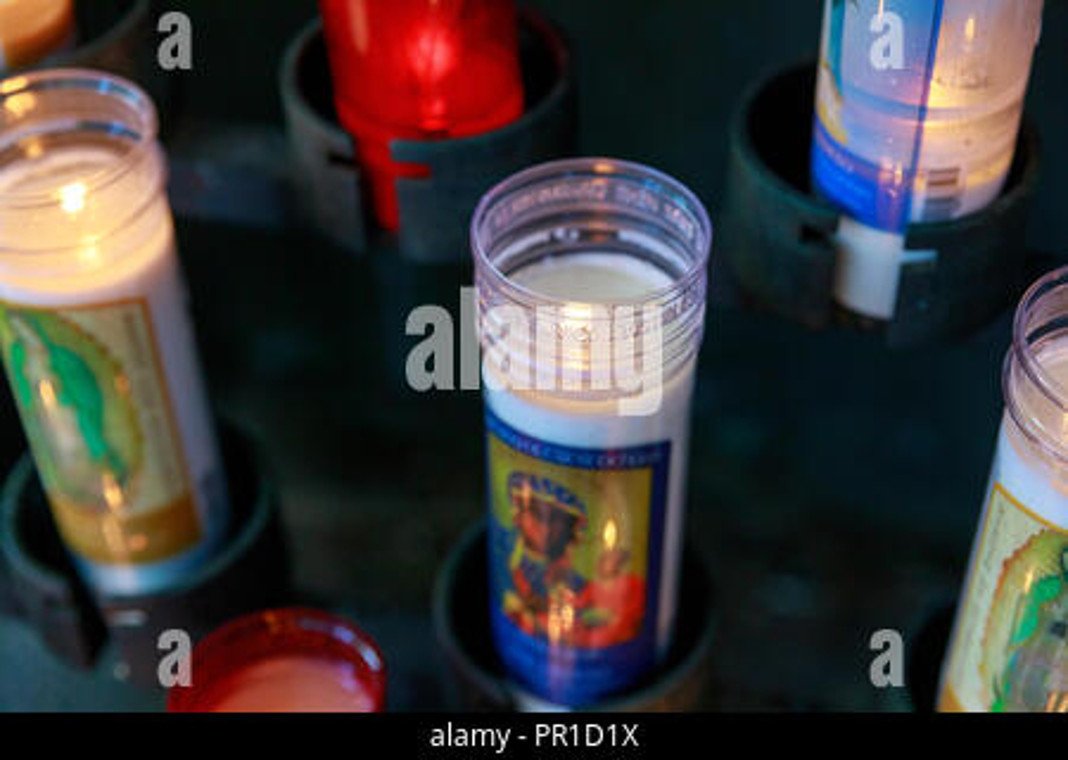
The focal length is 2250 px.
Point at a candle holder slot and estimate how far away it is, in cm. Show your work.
Position in the image: (808, 226)
Endpoints: (727, 181), (1021, 290)
Span in the image = sqrt((1021 - 727)**2 + (290 - 181)**2) = 314 px
Real span ~ 8.9 cm
Distance from the camera = focal length * real span / span in the image = 2250 * 8.9 / 314 = 63.8 cm
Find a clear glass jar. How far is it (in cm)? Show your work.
Position in the image: (587, 416)
Endpoints: (577, 701), (596, 160)
Span in the image = sqrt((596 - 577)**2 + (701 - 160)**2) = 541 px
Real span ~ 15.6 cm
Distance from the camera = focal length * real span / span in the image = 2250 * 15.6 / 541 = 64.9 cm
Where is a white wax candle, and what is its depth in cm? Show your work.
Position in the image: (608, 428)
Endpoints: (575, 257), (656, 651)
Span in the image = sqrt((656 - 575)**2 + (651 - 257)**2) = 402 px
Real span ~ 11.3 cm
Distance from the camera = focal length * real span / span in the image = 2250 * 11.3 / 402 = 63.2 cm
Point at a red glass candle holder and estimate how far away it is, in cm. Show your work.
Position in the image: (283, 666)
Endpoints: (172, 689), (383, 661)
Span in the image = sqrt((383 - 172)**2 + (689 - 661)**2) = 213 px
Real span ~ 6.6 cm
Distance from the camera = focal length * real span / span in the image = 2250 * 6.6 / 213 = 69.7 cm
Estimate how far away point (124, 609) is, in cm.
72.0
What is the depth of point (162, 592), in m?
0.716
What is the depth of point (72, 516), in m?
0.713
